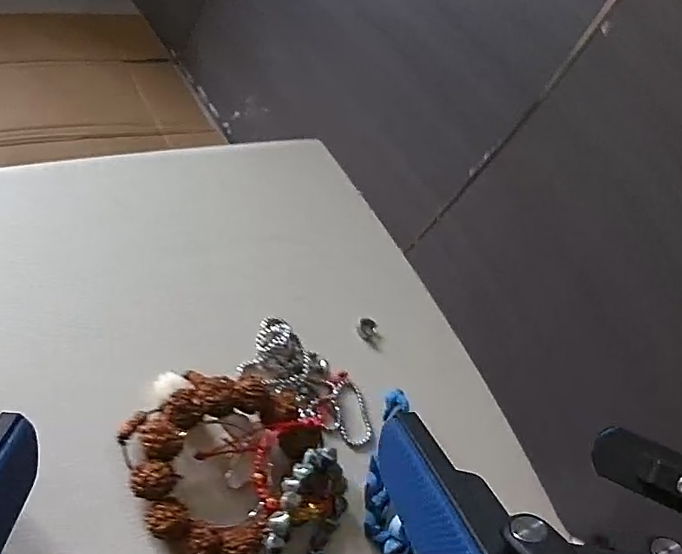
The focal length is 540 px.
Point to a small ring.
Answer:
(367, 328)

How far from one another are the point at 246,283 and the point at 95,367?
0.332ft

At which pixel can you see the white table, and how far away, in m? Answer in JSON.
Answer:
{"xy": [45, 244], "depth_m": 0.239}

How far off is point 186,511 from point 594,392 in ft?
1.907

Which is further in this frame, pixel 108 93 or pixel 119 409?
pixel 108 93

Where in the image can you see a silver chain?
(291, 361)

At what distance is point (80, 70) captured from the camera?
977 mm

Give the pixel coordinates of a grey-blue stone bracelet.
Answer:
(301, 530)

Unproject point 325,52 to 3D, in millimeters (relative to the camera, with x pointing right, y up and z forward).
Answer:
(-11, 369, 832)

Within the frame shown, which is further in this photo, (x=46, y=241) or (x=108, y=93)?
(x=108, y=93)

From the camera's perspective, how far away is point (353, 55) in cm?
79.4

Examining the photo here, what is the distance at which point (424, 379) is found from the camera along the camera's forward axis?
1.054ft

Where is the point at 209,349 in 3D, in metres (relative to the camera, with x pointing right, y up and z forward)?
(-0.065, -0.036, 0.258)

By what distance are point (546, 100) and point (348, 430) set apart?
50.8cm

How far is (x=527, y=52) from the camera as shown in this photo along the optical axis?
1.981ft

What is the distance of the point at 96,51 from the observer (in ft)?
3.420

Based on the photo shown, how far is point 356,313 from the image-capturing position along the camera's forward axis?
324mm

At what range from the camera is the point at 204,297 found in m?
0.274

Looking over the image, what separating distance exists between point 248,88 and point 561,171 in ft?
2.062

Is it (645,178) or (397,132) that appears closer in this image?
(645,178)

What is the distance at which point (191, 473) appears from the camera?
0.708 feet
